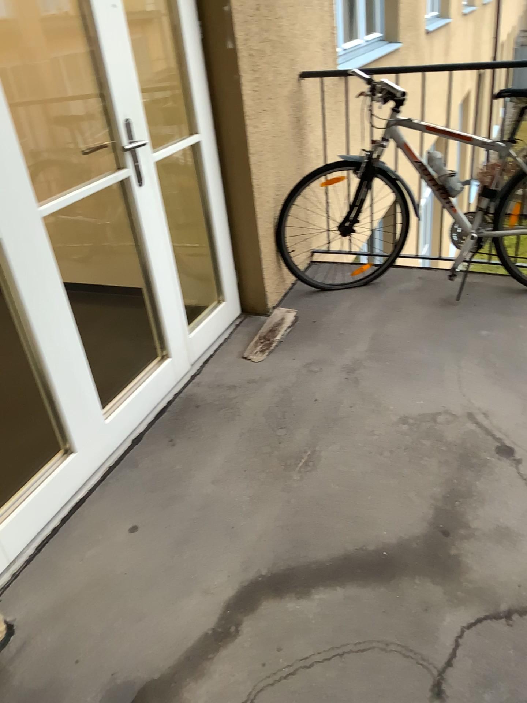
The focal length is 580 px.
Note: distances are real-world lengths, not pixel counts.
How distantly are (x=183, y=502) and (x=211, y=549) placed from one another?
23 cm

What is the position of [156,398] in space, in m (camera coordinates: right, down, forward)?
(-0.42, 0.22, 2.33)

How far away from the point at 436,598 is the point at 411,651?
16cm

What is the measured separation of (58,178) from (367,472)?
7.98 feet

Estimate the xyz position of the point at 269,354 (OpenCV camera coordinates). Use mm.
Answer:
(31, 47, 2660)

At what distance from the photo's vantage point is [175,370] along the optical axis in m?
2.46

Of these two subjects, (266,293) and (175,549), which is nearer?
(175,549)

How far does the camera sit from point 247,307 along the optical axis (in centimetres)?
295

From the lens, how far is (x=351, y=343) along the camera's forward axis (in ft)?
8.74

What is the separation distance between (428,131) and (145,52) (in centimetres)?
134

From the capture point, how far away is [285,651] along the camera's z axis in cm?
143

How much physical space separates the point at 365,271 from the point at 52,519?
2.07m

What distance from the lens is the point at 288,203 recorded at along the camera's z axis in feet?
9.43

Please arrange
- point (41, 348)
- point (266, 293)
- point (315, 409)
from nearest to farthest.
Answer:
point (41, 348) < point (315, 409) < point (266, 293)

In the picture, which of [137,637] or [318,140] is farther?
[318,140]

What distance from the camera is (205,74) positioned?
8.23 feet

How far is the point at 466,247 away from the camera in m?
2.87

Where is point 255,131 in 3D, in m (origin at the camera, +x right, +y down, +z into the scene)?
(-0.03, -0.96, 2.65)

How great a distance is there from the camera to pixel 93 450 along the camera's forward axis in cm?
200

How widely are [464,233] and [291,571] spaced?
1924 millimetres

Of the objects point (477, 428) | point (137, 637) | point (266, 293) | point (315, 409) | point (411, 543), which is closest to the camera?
point (137, 637)

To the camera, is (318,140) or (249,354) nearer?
(249,354)

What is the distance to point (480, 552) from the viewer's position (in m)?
1.61
